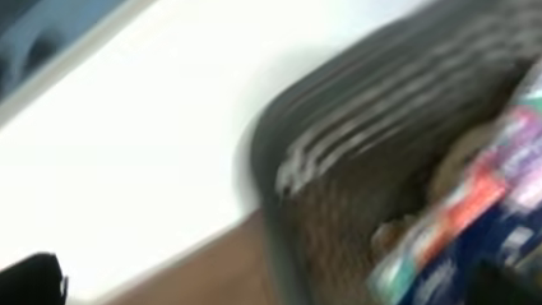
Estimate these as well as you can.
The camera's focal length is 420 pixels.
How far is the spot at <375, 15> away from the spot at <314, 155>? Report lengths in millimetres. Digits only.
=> 169
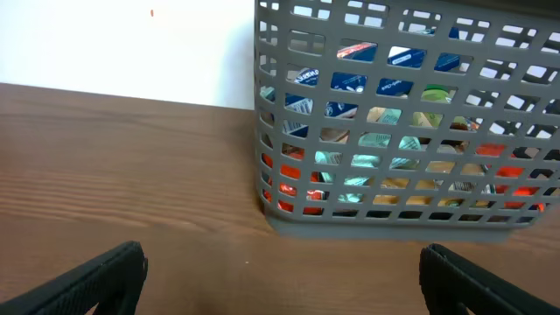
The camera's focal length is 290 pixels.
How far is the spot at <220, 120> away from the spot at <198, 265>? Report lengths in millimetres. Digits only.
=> 331
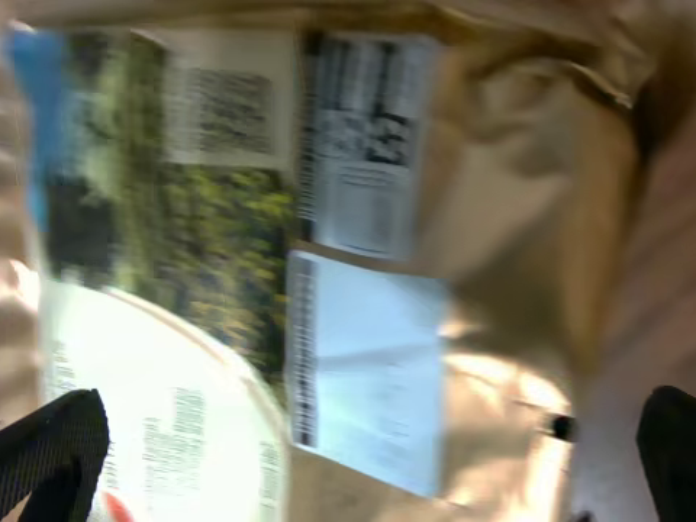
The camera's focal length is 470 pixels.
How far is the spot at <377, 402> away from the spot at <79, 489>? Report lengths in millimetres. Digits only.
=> 69
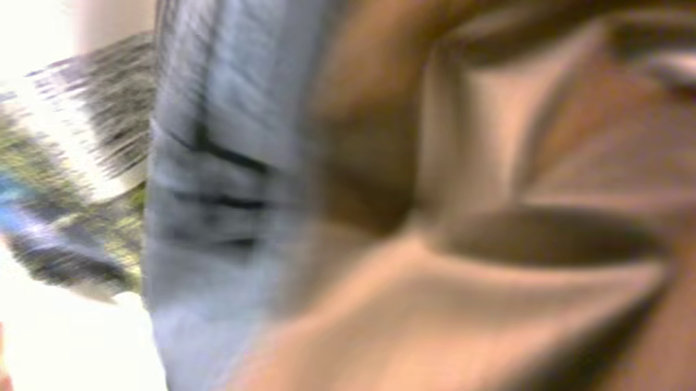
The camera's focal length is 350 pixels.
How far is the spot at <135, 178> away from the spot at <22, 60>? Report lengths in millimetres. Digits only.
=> 52
